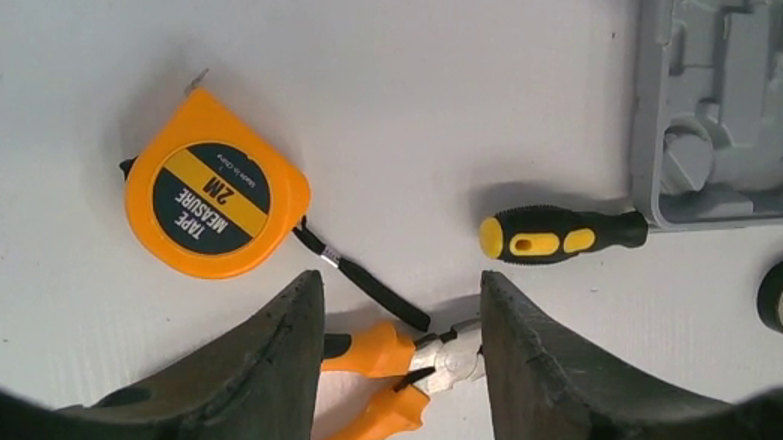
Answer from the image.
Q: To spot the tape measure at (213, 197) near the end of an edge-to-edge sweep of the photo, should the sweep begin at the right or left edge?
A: Right.
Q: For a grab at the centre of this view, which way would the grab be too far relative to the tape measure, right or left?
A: Right.
